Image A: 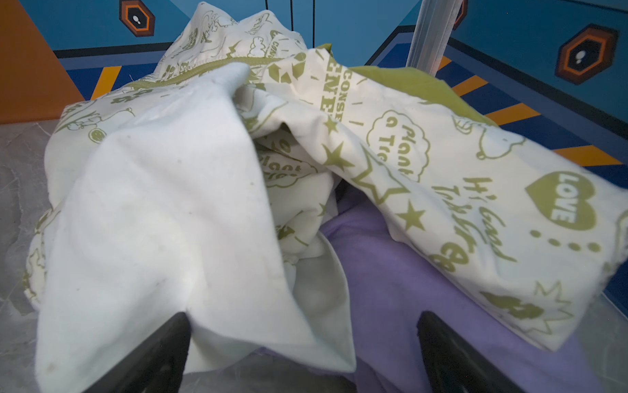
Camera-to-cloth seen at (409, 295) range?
114 mm

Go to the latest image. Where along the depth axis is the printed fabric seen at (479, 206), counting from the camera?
117 mm

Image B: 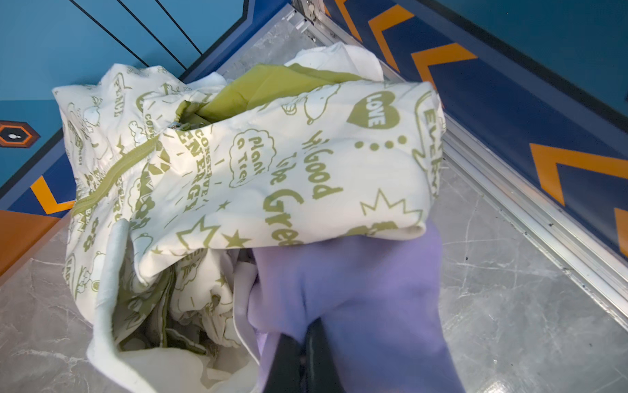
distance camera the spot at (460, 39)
234 mm

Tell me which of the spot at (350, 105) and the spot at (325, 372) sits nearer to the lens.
The spot at (325, 372)

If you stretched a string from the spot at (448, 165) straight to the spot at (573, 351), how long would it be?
178 mm

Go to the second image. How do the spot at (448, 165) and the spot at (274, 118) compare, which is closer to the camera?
The spot at (274, 118)

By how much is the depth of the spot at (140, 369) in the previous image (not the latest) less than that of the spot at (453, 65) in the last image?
194 mm

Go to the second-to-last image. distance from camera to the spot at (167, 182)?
79 mm

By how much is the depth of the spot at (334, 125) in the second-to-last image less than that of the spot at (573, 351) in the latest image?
116 mm

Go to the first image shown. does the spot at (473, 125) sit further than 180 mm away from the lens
No

